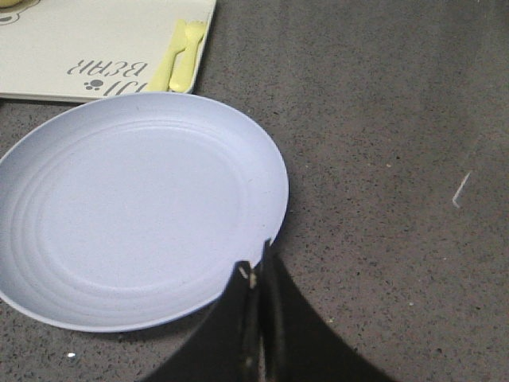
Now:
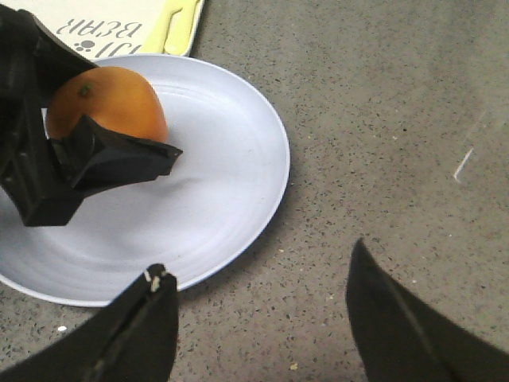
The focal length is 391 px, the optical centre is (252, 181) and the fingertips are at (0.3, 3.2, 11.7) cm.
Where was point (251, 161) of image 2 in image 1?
[252, 190]
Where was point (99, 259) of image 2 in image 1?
[107, 287]
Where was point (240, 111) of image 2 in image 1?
[240, 143]
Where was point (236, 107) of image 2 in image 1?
[236, 139]
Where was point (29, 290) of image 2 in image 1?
[42, 317]
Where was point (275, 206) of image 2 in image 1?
[276, 232]
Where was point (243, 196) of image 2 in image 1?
[245, 223]
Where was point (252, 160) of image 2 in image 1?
[253, 189]
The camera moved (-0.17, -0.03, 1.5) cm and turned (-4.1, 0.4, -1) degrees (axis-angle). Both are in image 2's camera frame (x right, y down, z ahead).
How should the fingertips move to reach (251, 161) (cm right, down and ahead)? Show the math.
Match in image 1: (252, 190)
Lens distortion: small
With the camera's turn undone = (252, 190) rotated by (4.1, -0.4, 1) degrees = (249, 162)
Disparity in x = 249 - 251 = -2 px, too small to triangulate
Depth ~ 30.6 cm
Right of the camera = (x - centre x) * depth / focal length = (251 - 252) * 30.6 / 391 = -0.1 cm
Down from the camera = (y - centre y) * depth / focal length = (161 - 181) * 30.6 / 391 = -1.6 cm
From the fingertips = (right, down, depth) - fingertips = (-0.1, -1.6, 30.6) - (0.3, 3.2, 11.7) = (-0.4, -4.8, 18.9) cm
Is that point where the fingertips would close? no
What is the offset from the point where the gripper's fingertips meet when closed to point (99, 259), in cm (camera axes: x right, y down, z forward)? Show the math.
Match in image 1: (107, 287)
Lens distortion: small
With the camera's turn undone = (107, 287) rotated by (4.1, -0.4, 1) degrees = (105, 255)
Disparity in x = 105 - 99 = 6 px, too small to triangulate
Depth ~ 26.1 cm
Right of the camera = (x - centre x) * depth / focal length = (99 - 252) * 26.1 / 391 = -10.2 cm
Down from the camera = (y - centre y) * depth / focal length = (259 - 181) * 26.1 / 391 = 5.2 cm
From the fingertips = (right, down, depth) - fingertips = (-10.2, 5.2, 26.1) - (0.3, 3.2, 11.7) = (-10.5, 2.0, 14.4) cm
Is that point where the fingertips would close? no
